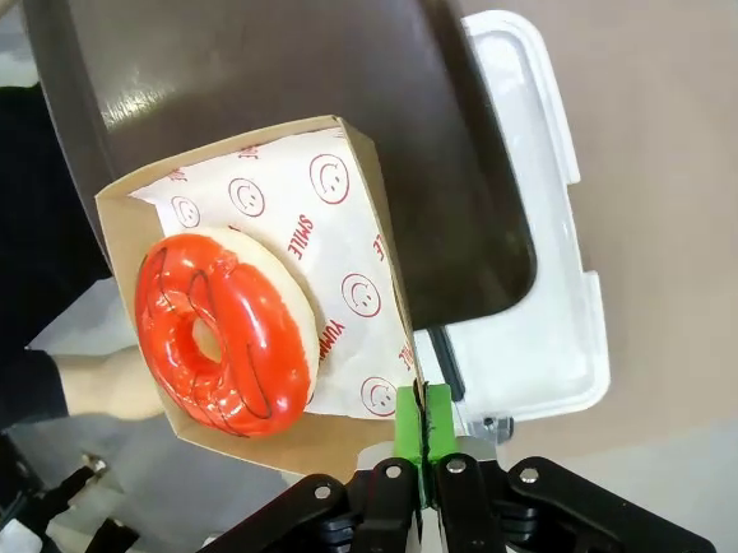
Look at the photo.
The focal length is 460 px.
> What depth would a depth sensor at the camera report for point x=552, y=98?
0.385 m
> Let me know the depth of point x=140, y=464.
2.531 m
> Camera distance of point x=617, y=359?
0.507 m
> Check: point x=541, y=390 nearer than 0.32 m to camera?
no
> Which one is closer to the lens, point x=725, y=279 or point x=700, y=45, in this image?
point x=700, y=45
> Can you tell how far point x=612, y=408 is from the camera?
0.537 m
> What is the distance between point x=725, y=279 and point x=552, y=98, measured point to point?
0.305 m
